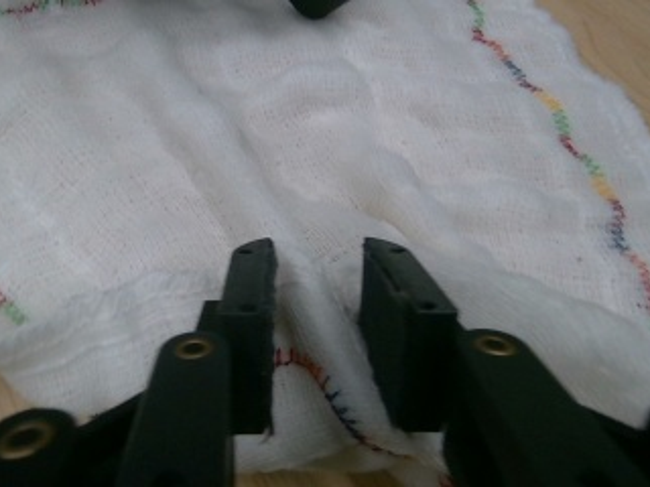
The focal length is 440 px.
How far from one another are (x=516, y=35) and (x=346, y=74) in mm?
73

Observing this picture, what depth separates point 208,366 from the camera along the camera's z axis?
0.06m

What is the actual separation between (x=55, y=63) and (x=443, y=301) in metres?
0.15

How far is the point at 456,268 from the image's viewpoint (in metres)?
0.11

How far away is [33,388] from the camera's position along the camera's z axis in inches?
3.46

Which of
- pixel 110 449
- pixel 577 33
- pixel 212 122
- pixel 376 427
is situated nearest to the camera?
pixel 110 449

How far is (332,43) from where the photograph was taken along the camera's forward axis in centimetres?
16.5

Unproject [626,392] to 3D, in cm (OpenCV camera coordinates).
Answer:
(6.2, 3.1, 9.8)

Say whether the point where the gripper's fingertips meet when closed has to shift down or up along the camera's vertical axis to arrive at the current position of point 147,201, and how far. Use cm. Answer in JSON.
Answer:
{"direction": "up", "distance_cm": 1.8}

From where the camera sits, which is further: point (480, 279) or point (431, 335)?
point (480, 279)

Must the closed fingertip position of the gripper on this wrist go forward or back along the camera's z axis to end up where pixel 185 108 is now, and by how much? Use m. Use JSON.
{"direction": "forward", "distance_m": 0.027}

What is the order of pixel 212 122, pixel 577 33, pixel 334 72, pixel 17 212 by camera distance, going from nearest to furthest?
pixel 17 212 < pixel 212 122 < pixel 334 72 < pixel 577 33

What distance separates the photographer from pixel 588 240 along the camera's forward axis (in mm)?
126

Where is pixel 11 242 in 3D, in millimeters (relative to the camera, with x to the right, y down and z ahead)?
(-81, 0, 106)

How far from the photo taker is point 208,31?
0.16m

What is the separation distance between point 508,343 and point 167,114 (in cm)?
11.9

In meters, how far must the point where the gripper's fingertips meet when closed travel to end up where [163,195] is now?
0.05

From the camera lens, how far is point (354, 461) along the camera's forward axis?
0.294ft

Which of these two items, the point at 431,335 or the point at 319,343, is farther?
the point at 319,343

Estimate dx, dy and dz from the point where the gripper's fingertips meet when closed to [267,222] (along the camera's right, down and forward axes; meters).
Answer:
(-0.013, -0.012, 0.001)

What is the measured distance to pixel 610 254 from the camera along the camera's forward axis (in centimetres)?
12.3

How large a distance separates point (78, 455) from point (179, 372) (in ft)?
0.05

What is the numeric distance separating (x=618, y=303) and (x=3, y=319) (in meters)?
0.14

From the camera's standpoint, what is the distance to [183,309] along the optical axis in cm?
9.5

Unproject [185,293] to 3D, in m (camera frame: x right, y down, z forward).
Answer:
(-0.031, 0.011, 0.097)

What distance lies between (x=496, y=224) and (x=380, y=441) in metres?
0.07

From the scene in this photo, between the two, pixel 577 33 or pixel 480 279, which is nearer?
pixel 480 279
